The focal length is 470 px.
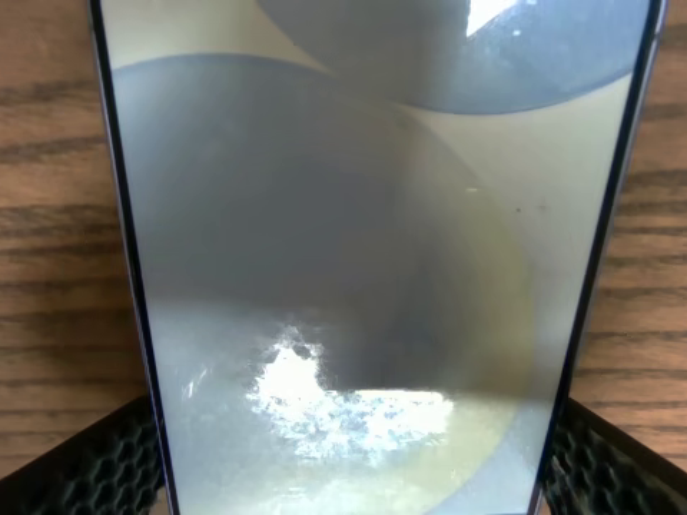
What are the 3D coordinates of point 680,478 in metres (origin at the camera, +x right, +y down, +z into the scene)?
(0.045, 0.030, 0.062)

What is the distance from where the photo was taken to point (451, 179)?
68 millimetres

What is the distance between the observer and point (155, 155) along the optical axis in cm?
6.7

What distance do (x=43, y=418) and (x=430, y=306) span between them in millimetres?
84

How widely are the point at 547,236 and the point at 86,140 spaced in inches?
2.96

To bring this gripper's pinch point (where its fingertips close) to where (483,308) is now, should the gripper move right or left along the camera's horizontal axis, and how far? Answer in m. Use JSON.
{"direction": "right", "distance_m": 0.025}

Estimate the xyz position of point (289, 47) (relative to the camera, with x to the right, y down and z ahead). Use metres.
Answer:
(-0.007, -0.028, 0.062)

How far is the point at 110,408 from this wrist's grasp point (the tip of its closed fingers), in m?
0.047

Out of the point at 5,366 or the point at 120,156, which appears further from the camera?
the point at 5,366

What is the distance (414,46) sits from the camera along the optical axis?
2.42 inches

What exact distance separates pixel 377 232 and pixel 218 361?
1.41 inches

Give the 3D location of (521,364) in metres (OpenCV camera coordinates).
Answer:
(0.031, 0.019, 0.082)

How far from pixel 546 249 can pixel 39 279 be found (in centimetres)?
8.8

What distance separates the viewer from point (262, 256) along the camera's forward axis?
0.073 metres

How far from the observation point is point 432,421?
8.6cm

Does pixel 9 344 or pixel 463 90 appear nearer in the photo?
pixel 463 90

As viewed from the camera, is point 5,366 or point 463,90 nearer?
point 463,90

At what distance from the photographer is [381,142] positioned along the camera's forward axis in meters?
0.066

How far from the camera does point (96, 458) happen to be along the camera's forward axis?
2.74 inches

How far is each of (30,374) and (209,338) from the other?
4.3cm

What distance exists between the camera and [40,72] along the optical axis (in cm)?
7.1

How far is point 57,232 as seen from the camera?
8.1 centimetres

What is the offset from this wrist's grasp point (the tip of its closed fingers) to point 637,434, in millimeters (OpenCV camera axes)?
(64, 4, 3)
